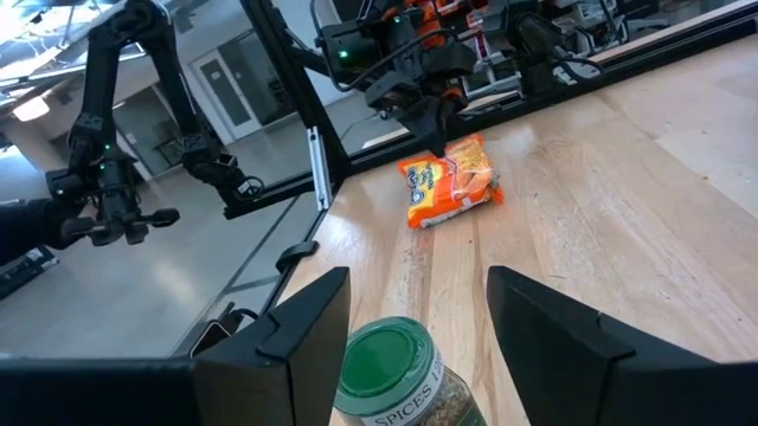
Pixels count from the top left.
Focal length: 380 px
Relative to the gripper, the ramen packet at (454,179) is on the right.
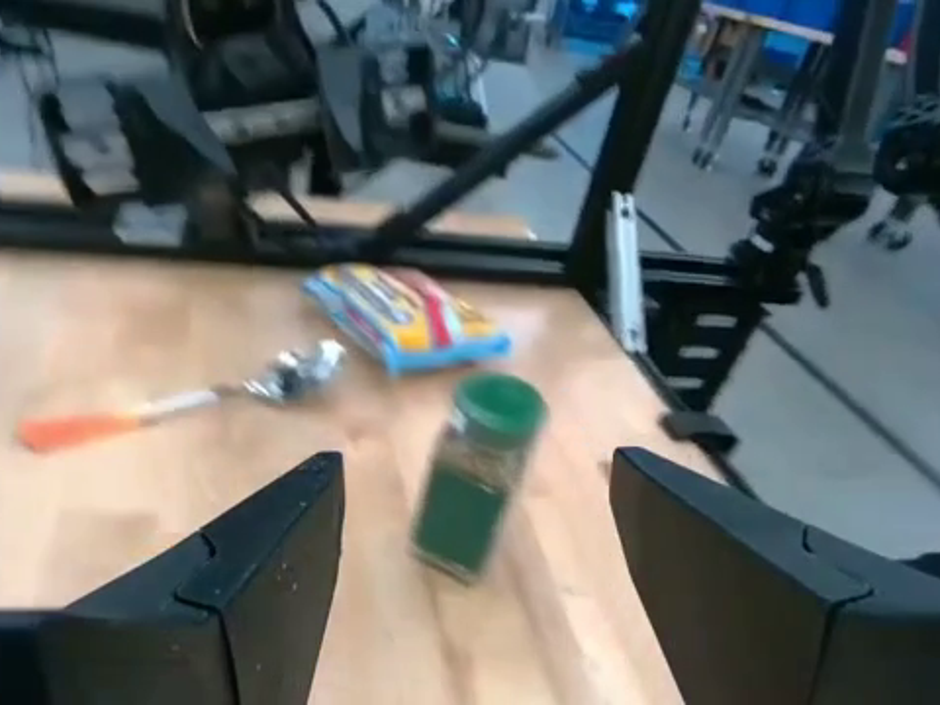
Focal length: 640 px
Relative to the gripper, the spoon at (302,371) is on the left.
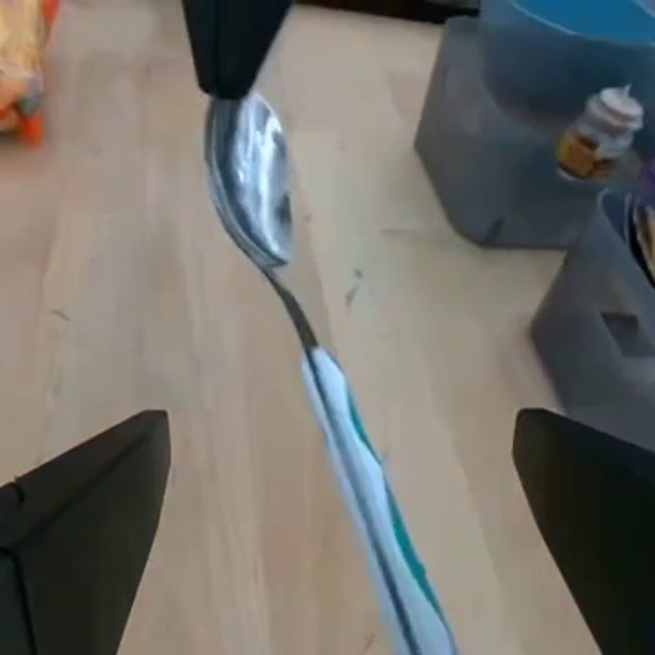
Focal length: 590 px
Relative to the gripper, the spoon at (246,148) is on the left.
